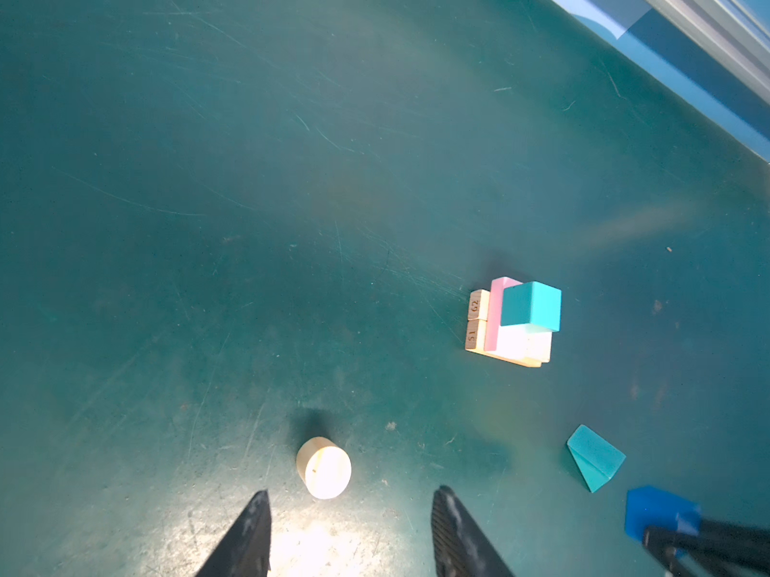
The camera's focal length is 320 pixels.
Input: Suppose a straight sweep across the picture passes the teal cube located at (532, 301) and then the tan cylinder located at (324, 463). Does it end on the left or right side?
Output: left
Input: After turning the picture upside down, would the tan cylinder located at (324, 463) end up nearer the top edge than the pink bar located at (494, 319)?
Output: yes
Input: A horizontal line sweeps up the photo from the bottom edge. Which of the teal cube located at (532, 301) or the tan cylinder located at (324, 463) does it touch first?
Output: the tan cylinder
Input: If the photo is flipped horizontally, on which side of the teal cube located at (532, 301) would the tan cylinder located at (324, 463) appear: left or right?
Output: right
